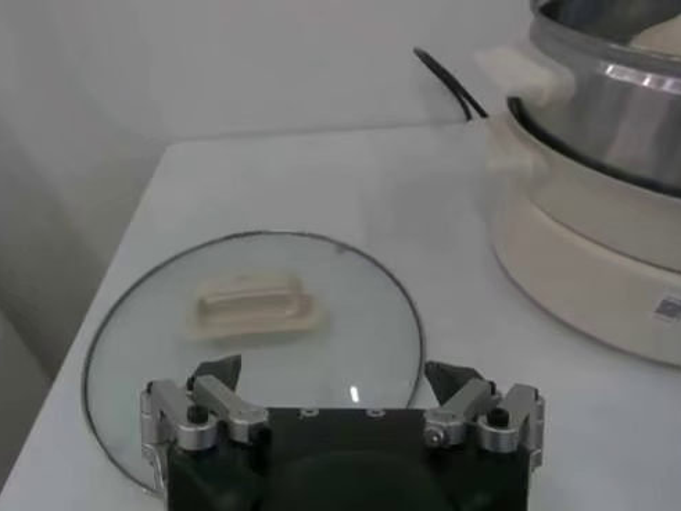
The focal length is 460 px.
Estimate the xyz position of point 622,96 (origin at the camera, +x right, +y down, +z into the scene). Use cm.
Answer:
(17.2, -9.7, 29.0)

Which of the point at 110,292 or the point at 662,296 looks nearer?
the point at 662,296

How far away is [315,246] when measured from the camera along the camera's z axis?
47.5 centimetres

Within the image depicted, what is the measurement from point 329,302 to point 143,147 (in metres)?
0.43

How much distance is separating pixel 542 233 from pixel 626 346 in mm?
108

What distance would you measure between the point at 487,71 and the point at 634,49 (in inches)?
3.63

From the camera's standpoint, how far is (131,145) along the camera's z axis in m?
0.66

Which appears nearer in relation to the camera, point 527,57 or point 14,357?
point 527,57

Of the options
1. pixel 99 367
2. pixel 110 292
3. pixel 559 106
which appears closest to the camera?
pixel 559 106

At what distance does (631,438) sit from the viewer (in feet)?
1.08

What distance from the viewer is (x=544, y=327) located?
1.326 ft

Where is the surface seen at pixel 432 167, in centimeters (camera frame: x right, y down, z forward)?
(11.7, -11.4, 60.2)

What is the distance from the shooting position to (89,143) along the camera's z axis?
25.54 inches

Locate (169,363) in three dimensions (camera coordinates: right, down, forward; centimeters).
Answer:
(-14.0, 8.8, 36.5)

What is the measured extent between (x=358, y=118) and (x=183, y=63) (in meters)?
0.25

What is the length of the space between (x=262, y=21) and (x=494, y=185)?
356 mm

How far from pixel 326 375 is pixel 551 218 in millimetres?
220

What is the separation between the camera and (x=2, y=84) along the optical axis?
58.4cm

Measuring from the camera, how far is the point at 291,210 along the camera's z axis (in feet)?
1.75

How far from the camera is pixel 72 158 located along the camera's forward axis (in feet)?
2.17

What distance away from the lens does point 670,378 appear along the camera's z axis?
36.5 centimetres

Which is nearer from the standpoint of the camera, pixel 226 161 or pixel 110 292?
pixel 110 292

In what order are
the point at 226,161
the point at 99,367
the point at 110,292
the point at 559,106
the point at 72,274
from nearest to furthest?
the point at 559,106 < the point at 99,367 < the point at 110,292 < the point at 226,161 < the point at 72,274
